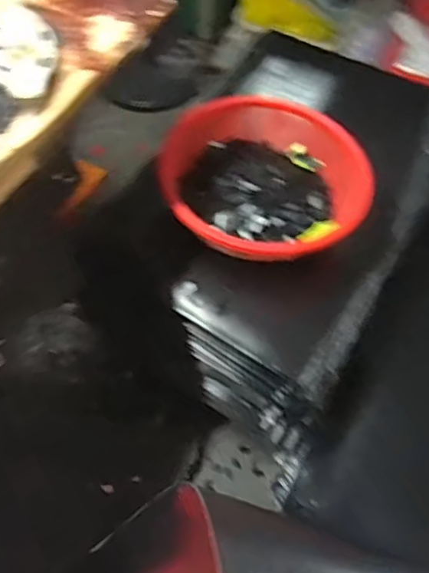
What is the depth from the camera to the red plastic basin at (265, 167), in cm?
116.6
